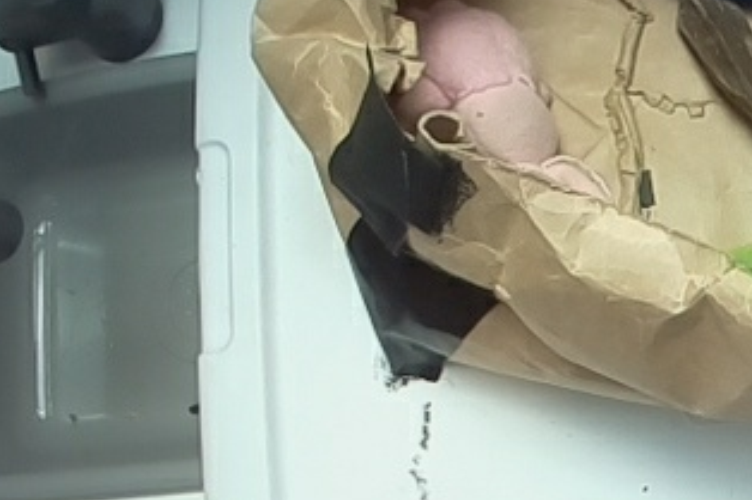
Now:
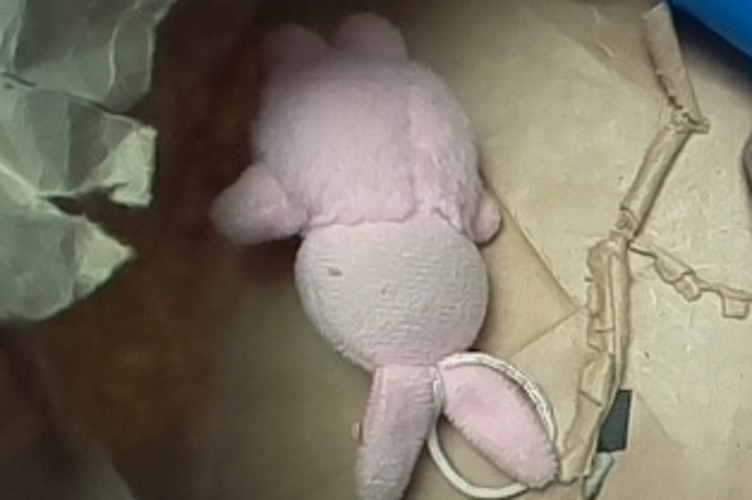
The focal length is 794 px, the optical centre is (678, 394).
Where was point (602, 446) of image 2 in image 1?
[642, 204]
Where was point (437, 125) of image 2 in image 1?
[509, 37]
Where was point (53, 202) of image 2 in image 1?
[383, 50]
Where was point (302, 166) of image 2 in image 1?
[448, 66]
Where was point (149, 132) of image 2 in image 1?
[409, 20]
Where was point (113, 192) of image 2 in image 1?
[402, 50]
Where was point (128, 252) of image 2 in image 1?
[420, 63]
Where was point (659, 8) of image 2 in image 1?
out of view
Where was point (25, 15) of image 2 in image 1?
out of view
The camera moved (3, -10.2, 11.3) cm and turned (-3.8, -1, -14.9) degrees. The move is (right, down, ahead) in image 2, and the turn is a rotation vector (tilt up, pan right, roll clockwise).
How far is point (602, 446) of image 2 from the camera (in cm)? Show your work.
Match in image 1: (642, 204)
Lens distortion: small
Corrected for the turn = (642, 204) rotated by (3.8, 1, 14.9) degrees = (713, 147)
Disparity in y = 147 - 446 = -299 px
Pixels from centre = 147 - 394 = -247 px
Depth = (focal length × move down - pixels from centre × move ahead) / disparity = (794 × (-10.2) - (-247) × 11.3) / (-299) = (-8098.8 - (-2791.1)) / (-299) = -5307.7 / (-299) = 17.8 cm
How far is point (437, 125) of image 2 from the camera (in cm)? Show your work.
Match in image 1: (509, 37)
Lens distortion: small
Corrected for the turn = (509, 37) rotated by (3.8, 1, 14.9) degrees = (625, -58)
Disparity in x = 625 - 437 = 188 px
Pixels from centre = 625 - 678 = -53 px
Depth = (focal length × move right - pixels from centre × move ahead) / disparity = (794 × 3 - (-53) × 11.3) / 188 = (2382 - (-598.9)) / 188 = 2980.9 / 188 = 15.9 cm
